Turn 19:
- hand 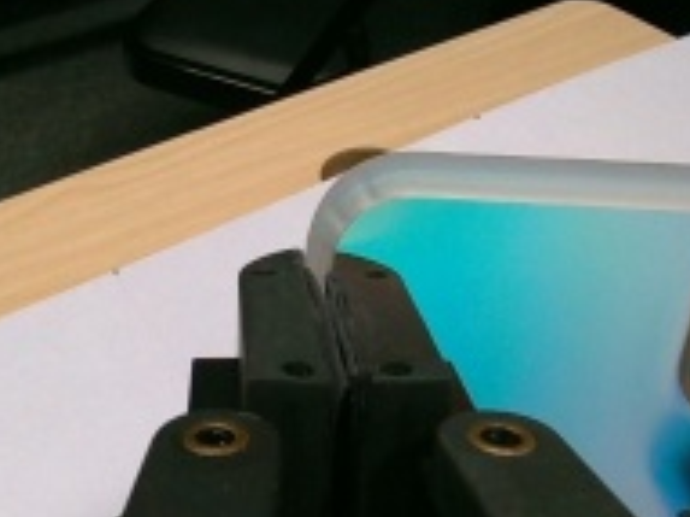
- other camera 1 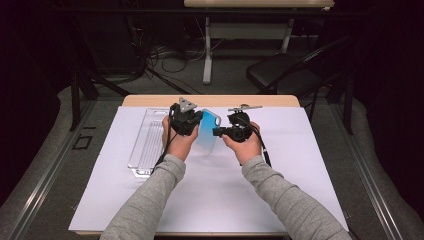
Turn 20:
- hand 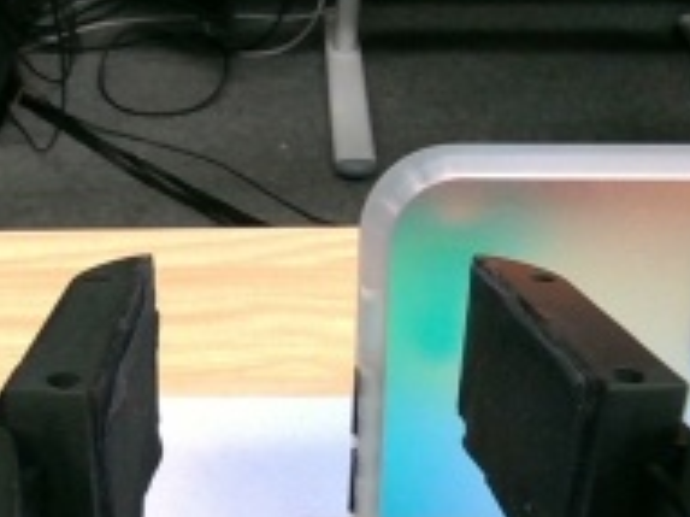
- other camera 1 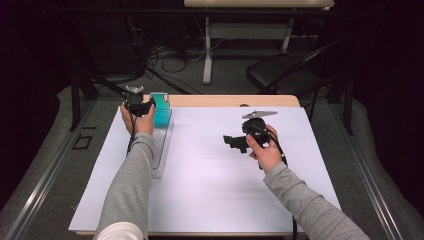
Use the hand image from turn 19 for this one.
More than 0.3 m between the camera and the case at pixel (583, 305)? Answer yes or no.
no
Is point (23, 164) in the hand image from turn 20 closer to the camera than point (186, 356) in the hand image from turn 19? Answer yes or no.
no
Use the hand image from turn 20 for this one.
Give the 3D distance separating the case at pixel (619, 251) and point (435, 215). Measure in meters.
0.026 m
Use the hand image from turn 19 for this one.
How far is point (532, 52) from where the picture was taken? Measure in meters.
0.505 m
